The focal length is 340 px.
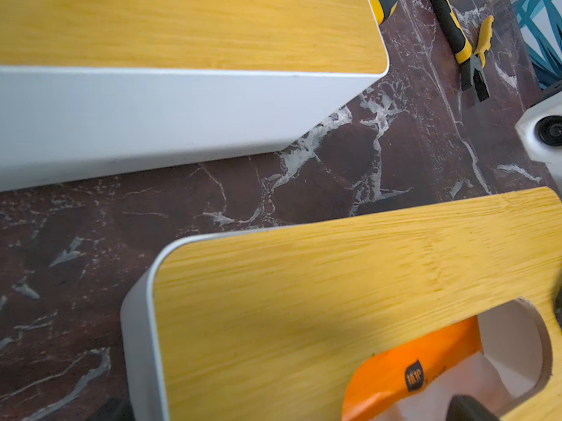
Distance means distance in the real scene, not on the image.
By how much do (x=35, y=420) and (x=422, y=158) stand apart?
0.341m

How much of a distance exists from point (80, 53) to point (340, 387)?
118mm

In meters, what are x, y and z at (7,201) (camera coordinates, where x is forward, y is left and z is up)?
(0.156, 0.124, 0.003)

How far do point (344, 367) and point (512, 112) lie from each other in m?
0.530

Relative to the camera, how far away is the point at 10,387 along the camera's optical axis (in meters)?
0.140

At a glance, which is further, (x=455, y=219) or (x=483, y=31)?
(x=483, y=31)

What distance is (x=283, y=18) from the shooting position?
141 millimetres

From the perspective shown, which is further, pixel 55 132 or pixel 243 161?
pixel 243 161

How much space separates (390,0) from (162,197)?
299mm

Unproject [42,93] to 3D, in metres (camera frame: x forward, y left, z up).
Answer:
(0.098, 0.068, 0.031)

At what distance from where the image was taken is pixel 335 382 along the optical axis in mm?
103

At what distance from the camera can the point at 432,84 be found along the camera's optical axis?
1.269 feet

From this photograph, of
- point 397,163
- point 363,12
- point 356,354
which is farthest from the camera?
point 397,163

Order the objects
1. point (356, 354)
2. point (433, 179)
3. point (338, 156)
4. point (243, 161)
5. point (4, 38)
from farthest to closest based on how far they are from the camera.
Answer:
point (433, 179) > point (338, 156) > point (243, 161) > point (356, 354) > point (4, 38)

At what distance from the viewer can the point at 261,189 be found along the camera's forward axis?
228 millimetres

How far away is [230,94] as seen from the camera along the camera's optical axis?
0.135m

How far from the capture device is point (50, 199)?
6.49 inches

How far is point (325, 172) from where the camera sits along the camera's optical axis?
0.264 meters

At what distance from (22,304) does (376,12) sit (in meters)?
0.338

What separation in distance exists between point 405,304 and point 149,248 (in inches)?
5.18

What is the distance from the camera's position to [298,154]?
254 mm

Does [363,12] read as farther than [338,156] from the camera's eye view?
No

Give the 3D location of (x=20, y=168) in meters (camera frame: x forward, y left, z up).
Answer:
(0.138, 0.104, 0.016)
